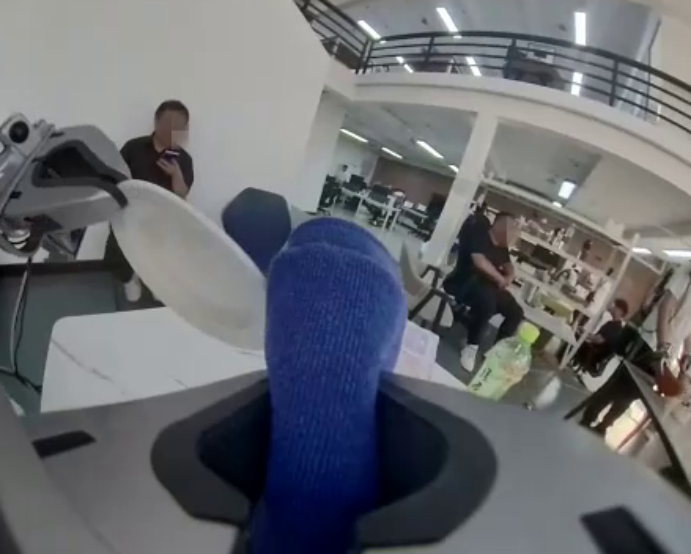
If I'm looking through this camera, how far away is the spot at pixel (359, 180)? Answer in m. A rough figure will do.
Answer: It's roughly 5.60 m from the lens.
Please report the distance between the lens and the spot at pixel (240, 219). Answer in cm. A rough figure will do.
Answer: Looks like 131 cm.
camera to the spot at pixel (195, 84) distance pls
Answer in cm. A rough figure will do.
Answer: It's about 108 cm away.
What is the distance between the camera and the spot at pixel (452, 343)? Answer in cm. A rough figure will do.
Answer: Somewhere near 219 cm.
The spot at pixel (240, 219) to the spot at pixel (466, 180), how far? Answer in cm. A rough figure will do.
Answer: Roughly 267 cm in a straight line.
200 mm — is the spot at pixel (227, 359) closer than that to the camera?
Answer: no
